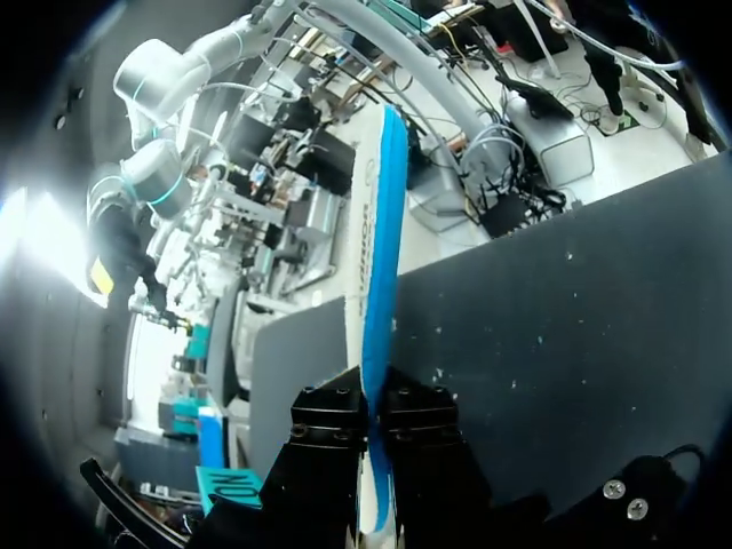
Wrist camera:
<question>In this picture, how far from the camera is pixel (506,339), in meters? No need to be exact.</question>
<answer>0.16 m</answer>
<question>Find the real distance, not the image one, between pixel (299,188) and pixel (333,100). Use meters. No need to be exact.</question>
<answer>2.25 m</answer>
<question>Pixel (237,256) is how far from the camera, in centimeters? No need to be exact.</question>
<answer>340 cm</answer>
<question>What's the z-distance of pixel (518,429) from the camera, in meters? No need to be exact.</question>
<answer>0.12 m</answer>
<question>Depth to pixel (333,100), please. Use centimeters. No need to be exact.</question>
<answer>307 cm</answer>
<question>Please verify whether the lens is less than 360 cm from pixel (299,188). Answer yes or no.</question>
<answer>yes</answer>
